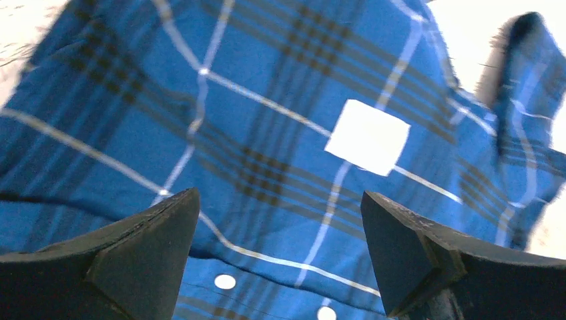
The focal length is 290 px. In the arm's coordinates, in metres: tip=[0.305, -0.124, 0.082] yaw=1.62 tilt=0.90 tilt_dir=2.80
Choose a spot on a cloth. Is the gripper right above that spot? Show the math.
Cloth: pixel (181, 95)
Going straight down, the gripper lands at: (246, 185)
Gap right in the picture ≈ -0.041 m
Gap up in the picture ≈ 0.060 m
Picture right, in the arm's axes = (cos(yaw), sin(yaw)) = (cos(1.62), sin(1.62)) = (-0.049, 0.999)
Picture up, in the arm's axes = (-sin(yaw), cos(yaw)) = (-0.999, -0.049)
Move = gap right × picture right + gap up × picture up = -0.041 × (-0.049, 0.999) + 0.060 × (-0.999, -0.049) = (-0.058, -0.044) m
Goal = tip + move = (0.305, -0.124) + (-0.058, -0.044) = (0.247, -0.168) m
Distance to move = √((-0.058)² + (-0.044)²) = 0.073 m
Lined up (within 0.02 m)? 0.073 ≥ 0.02, so no
